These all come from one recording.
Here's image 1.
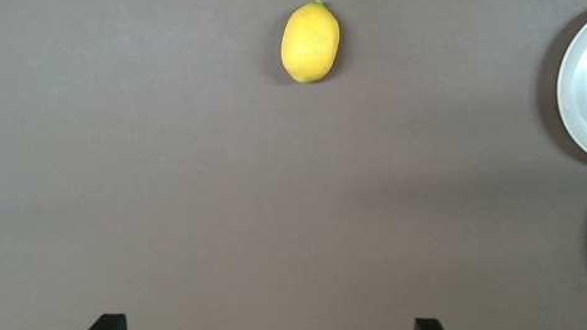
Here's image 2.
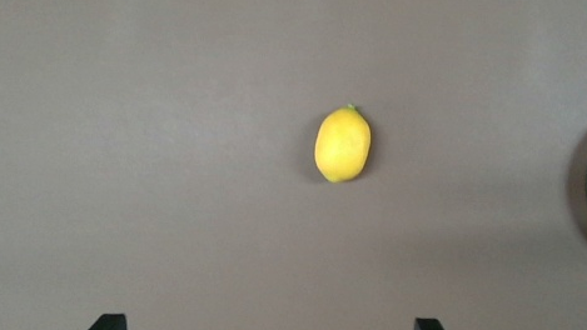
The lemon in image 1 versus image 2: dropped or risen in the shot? risen
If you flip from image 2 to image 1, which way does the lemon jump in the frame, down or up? up
